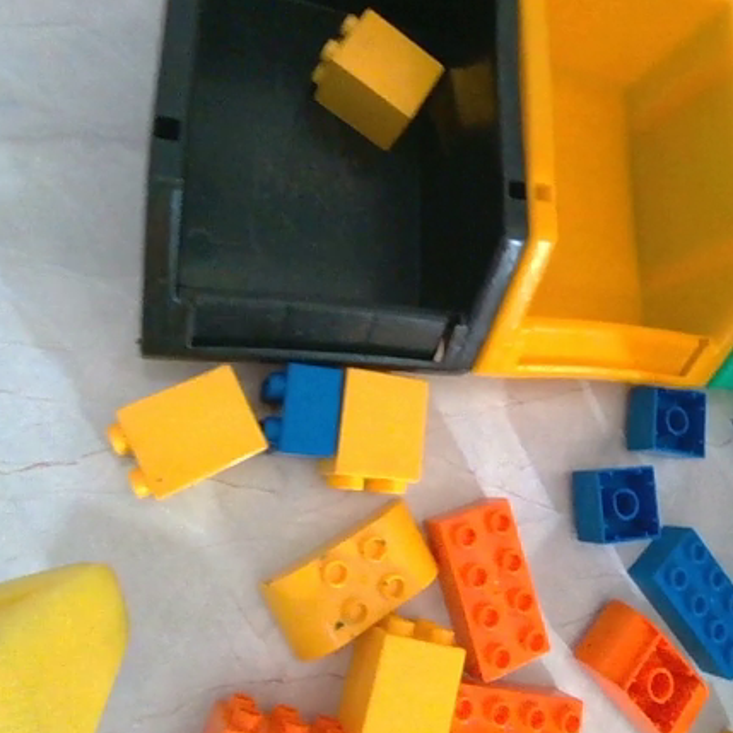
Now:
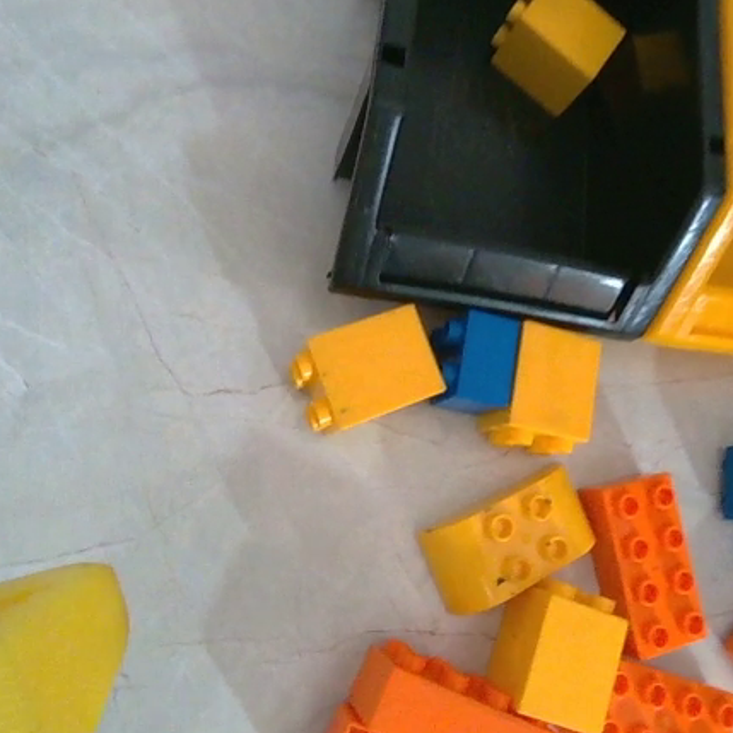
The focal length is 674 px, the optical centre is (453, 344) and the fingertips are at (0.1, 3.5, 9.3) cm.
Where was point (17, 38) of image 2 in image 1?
out of view
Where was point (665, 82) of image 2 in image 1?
[479, 120]
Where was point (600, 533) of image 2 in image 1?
[443, 564]
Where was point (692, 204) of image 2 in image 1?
[496, 248]
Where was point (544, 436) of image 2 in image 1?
[374, 480]
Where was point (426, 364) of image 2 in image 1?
[245, 424]
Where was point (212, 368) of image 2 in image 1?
[27, 443]
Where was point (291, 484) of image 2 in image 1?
[121, 552]
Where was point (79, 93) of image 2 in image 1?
out of view
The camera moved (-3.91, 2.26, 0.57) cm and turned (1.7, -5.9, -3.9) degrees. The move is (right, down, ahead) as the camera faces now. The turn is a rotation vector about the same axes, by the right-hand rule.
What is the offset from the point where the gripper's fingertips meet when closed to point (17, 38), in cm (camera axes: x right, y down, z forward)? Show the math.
Same point in image 1: out of view, so can't triangulate
Estimated depth ≈ 23.2 cm
Right of the camera ≈ -15.2 cm
Down from the camera ≈ -10.7 cm
From the fingertips = (right, down, depth) − fingertips = (-15.2, -10.7, 23.2) − (0.1, 3.5, 9.3) = (-15.3, -14.2, 13.9) cm
Between the fingers? no
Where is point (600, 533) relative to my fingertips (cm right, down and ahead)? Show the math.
Same point in image 1: (443, 564)
Lens distortion: small
Without the rotation = (443, 564) rotated by (-1.7, 5.9, 3.9) degrees = (497, 588)
Shift in x = 497 − 600 = -103 px
Pixels from centre = 497 − 453 = 44 px
Depth = (focal length × move right − pixels from centre × move ahead) ÷ shift = (674 × (-3.91) − 44 × 0.57) ÷ (-103) = (-2635.34 − 25.08) ÷ (-103) = -2660.42 ÷ (-103) = 25.8 cm
Right of the camera = (x − centre x) × depth ÷ focal length = (600 − 453) × 25.8 ÷ 674 = 5.6 cm
Down from the camera = (y − centre y) × depth ÷ focal length = (533 − 344) × 25.8 ÷ 674 = 7.2 cm
From the fingertips = (right, down, depth) − fingertips = (5.6, 7.2, 25.8) − (0.1, 3.5, 9.3) = (5.5, 3.7, 16.5) cm
Between the fingers? no
